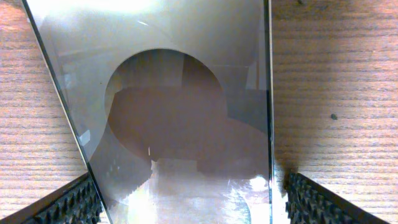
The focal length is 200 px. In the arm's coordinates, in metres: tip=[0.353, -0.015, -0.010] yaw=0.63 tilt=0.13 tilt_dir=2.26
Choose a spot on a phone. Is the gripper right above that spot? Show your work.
Phone: at (180, 81)
Going straight down, the gripper lands at: (198, 183)
Gap right in the picture ≈ -0.008 m
Gap up in the picture ≈ 0.049 m
Picture right, in the arm's axes = (cos(yaw), sin(yaw)) = (cos(0.63), sin(0.63)) = (0.808, 0.589)
Picture up, in the arm's axes = (-sin(yaw), cos(yaw)) = (-0.589, 0.808)
Move = gap right · picture right + gap up · picture up = -0.008 · (0.808, 0.589) + 0.049 · (-0.589, 0.808) = (-0.035, 0.035) m
Goal = tip + move = (0.353, -0.015) + (-0.035, 0.035) = (0.318, 0.020) m
Length of the move = √((-0.035)² + 0.035²) = 0.049 m
Lined up (within 0.02 m)? 0.049 ≥ 0.02, so no
